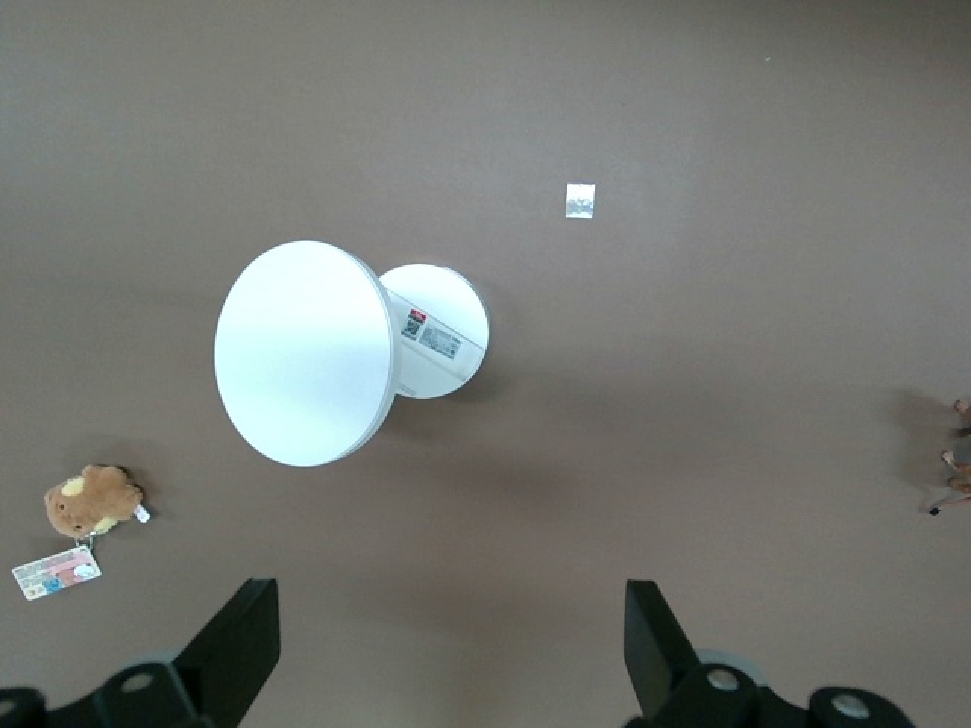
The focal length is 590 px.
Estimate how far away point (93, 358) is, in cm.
55.8
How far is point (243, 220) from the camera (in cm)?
52.9
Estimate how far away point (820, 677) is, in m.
0.59
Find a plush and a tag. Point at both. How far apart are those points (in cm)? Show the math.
Plush: at (88, 504), depth ≈ 55.4 cm
Tag: at (41, 577), depth ≈ 60.2 cm
Gap in the image plane ≈ 11.9 cm
Depth gap = 60.2 − 55.4 = 4.8 cm
Distance = √(gap in the image plane² + depth gap²) = √(11.9² + 4.8²) = 12.8 cm
